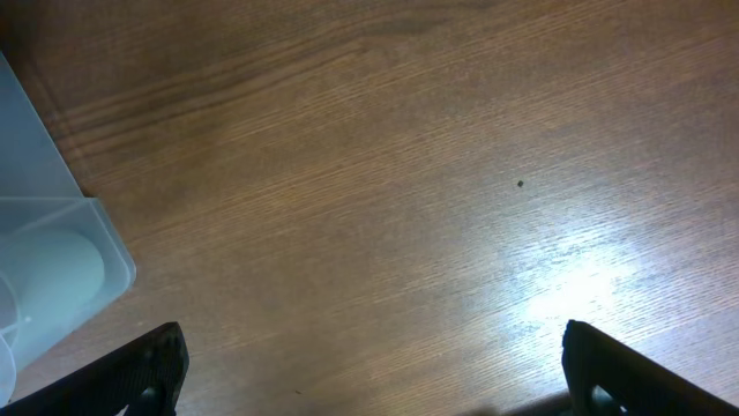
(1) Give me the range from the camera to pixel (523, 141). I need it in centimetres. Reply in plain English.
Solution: The distance from the camera to pixel (523, 141) is 28.1 centimetres.
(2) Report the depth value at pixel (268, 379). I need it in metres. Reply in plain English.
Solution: From the lens, pixel (268, 379) is about 0.298 metres away.
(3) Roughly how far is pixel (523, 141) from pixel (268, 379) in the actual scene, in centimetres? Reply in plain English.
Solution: The Euclidean distance from pixel (523, 141) to pixel (268, 379) measures 27.2 centimetres.
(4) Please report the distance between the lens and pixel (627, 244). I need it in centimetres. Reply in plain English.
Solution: The distance from the camera to pixel (627, 244) is 29.1 centimetres.
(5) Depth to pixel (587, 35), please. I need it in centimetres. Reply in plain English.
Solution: The distance between the lens and pixel (587, 35) is 27.3 centimetres.
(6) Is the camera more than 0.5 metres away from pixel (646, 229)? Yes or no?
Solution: No.
